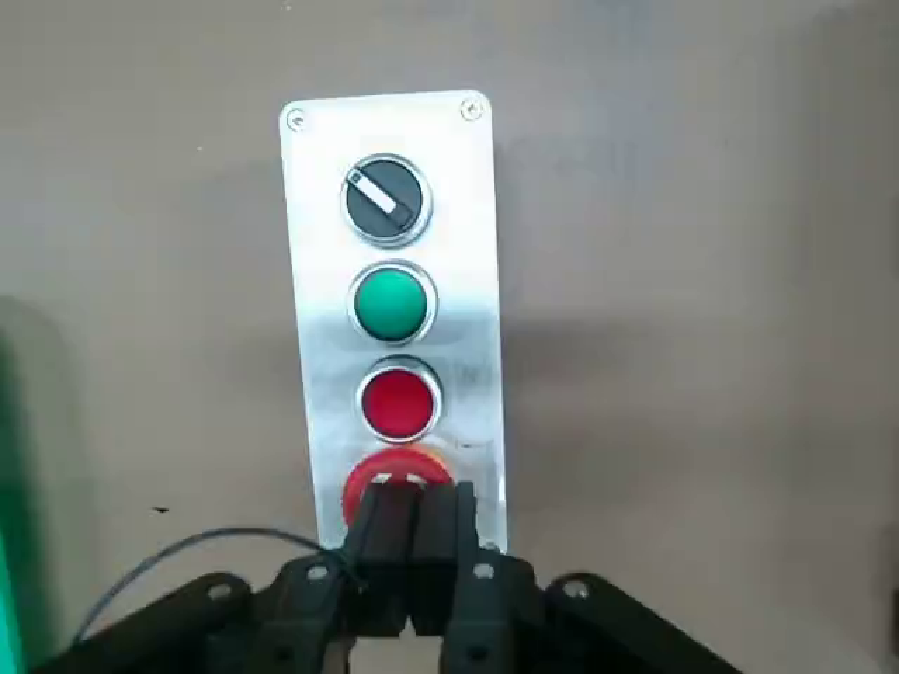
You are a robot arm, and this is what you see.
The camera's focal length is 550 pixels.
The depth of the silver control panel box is 0.169 metres.
